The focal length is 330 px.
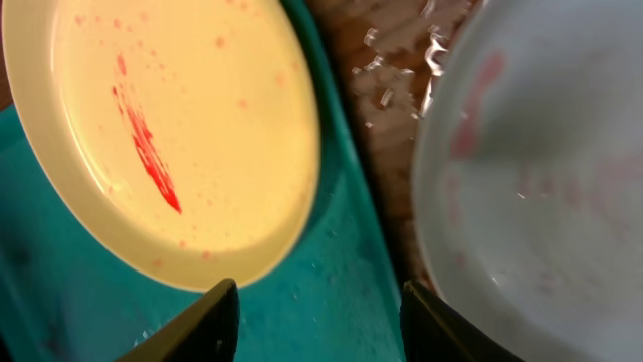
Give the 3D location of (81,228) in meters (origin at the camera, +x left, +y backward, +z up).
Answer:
(0.188, -0.257, -0.039)

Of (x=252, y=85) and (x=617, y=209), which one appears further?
(x=252, y=85)

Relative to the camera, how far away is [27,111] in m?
0.210

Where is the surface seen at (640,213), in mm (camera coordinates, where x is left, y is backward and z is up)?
(-114, -115, -12)

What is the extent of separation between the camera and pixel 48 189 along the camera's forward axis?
0.860 ft

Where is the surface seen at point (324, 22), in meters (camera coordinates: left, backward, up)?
(-0.002, -0.143, 0.069)

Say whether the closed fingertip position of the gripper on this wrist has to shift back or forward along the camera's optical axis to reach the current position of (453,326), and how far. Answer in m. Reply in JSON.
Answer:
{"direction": "back", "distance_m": 0.029}

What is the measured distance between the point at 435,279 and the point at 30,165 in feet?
1.037

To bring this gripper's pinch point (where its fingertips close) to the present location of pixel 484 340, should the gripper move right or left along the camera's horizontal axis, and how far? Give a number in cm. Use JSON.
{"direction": "right", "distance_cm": 3.2}

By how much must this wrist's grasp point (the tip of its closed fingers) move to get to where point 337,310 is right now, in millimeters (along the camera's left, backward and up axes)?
(-10, -83, -37)

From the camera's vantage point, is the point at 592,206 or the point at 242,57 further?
the point at 242,57

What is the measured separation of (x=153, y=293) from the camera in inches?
9.44

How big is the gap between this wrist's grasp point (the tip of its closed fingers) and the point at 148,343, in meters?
0.047

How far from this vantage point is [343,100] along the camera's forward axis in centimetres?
14.8

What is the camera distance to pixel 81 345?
12.08 inches

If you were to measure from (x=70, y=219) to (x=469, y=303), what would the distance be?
0.292 metres

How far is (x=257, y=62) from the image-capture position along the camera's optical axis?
155 mm

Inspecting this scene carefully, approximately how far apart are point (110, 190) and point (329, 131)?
6.23 inches

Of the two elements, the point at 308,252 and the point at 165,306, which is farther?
the point at 165,306

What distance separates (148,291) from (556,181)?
10.30 inches

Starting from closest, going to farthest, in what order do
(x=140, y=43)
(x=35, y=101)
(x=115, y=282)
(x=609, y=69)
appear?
(x=609, y=69) < (x=140, y=43) < (x=35, y=101) < (x=115, y=282)

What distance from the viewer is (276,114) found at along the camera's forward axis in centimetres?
15.9

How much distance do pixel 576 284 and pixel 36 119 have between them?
12.21 inches

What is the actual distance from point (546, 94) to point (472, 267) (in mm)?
75

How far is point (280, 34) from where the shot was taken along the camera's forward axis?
5.73 inches

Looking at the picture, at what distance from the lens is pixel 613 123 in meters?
0.110

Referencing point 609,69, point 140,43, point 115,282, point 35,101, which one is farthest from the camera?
point 115,282
